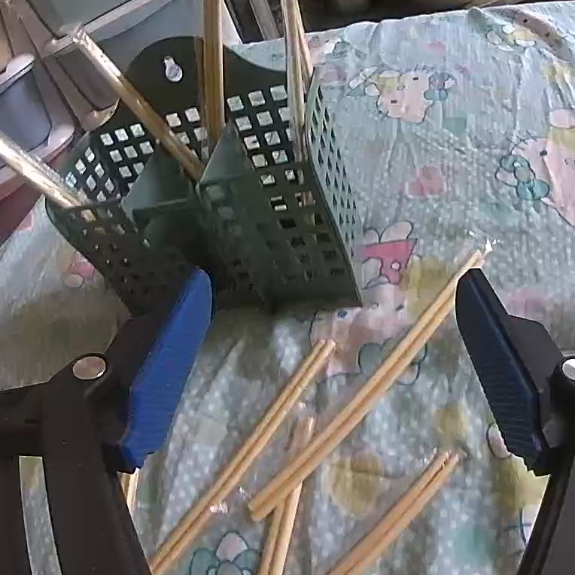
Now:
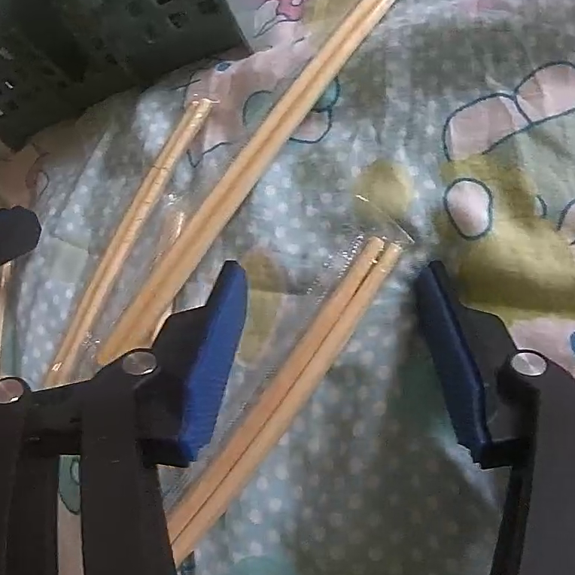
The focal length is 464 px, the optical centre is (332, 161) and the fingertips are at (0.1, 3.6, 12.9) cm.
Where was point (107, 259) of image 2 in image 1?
[252, 441]
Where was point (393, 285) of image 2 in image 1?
[453, 480]
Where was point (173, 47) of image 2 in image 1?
[302, 288]
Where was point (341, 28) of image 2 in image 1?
[432, 307]
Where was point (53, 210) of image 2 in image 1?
[195, 390]
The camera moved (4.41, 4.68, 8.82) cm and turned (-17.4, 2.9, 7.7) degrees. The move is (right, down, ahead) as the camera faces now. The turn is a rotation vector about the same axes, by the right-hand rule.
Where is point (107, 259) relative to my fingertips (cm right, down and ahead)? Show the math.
In image 1: (252, 441)
Lens distortion: too large to triangulate
Depth ≈ 15.2 cm
Right of the camera ≈ -8.2 cm
Down from the camera ≈ 3.6 cm
From the fingertips = (right, down, depth) - fingertips = (-8.2, 3.6, 15.2) - (0.1, 3.6, 12.9) = (-8.3, 0.0, 2.3) cm
Between the fingers? no
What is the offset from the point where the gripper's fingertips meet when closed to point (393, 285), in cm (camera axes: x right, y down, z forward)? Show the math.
In image 1: (453, 480)
Lens distortion: too large to triangulate
Depth ≈ 11.9 cm
Right of the camera = (x - centre x) × depth / focal length = (393 - 332) × 11.9 / 464 = 1.6 cm
Down from the camera = (y - centre y) × depth / focal length = (285 - 161) × 11.9 / 464 = 3.2 cm
From the fingertips = (right, down, depth) - fingertips = (1.6, 3.2, 11.9) - (0.1, 3.6, 12.9) = (1.5, -0.4, -1.0) cm
Between the fingers? yes
